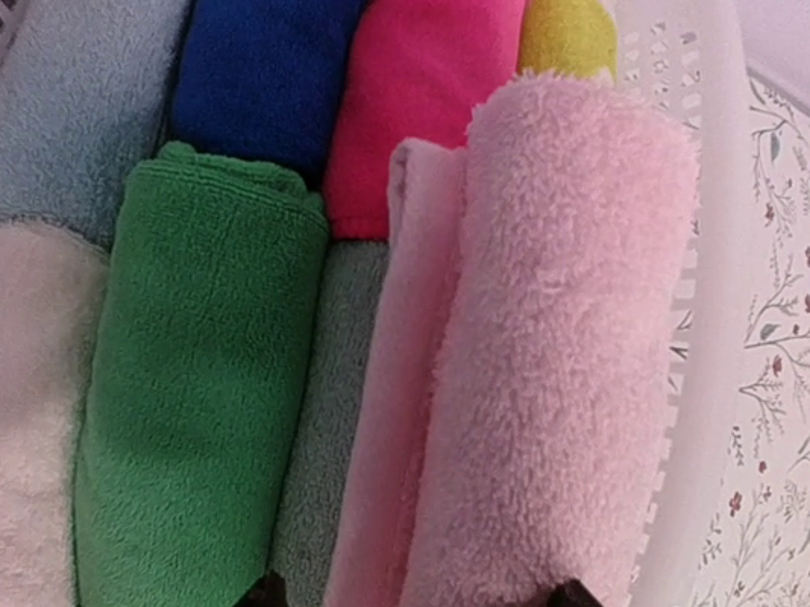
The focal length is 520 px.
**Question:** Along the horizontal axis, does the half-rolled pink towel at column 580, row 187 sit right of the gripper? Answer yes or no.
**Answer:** yes

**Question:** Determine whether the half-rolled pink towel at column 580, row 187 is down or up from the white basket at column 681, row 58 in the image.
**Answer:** down

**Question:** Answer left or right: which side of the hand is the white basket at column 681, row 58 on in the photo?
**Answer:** right

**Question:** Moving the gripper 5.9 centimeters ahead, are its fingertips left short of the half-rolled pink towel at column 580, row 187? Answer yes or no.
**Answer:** no

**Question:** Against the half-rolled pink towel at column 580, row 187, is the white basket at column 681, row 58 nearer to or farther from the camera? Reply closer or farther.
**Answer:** farther

